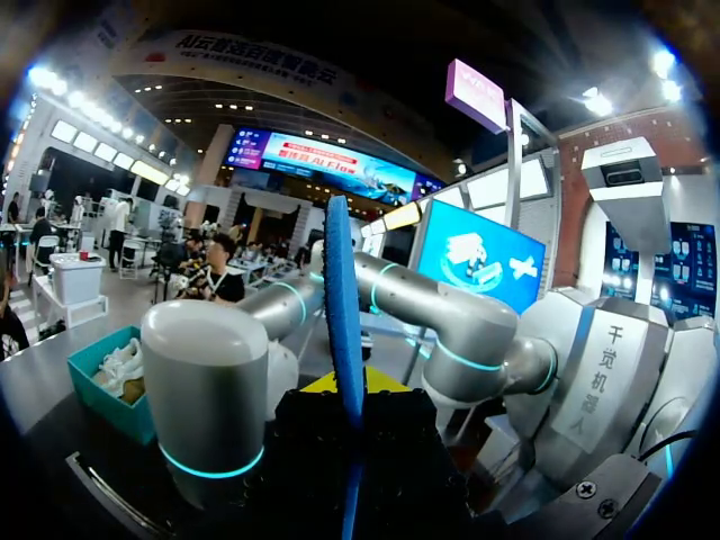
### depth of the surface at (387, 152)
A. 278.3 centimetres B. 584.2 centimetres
B

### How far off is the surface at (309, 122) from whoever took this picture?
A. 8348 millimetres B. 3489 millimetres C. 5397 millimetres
C

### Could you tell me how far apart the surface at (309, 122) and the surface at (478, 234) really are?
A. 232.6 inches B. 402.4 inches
A

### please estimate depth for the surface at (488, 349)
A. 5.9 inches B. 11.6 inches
B

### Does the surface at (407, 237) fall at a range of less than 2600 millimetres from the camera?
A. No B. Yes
A

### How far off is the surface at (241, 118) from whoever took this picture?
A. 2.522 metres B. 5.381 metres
B

